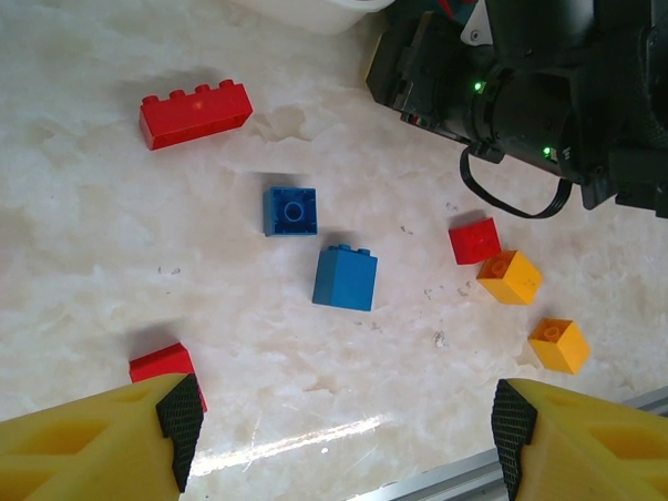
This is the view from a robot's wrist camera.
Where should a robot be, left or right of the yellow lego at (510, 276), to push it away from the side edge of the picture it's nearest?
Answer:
Right.
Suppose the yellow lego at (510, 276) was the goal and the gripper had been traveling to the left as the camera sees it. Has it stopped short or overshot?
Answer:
Overshot.
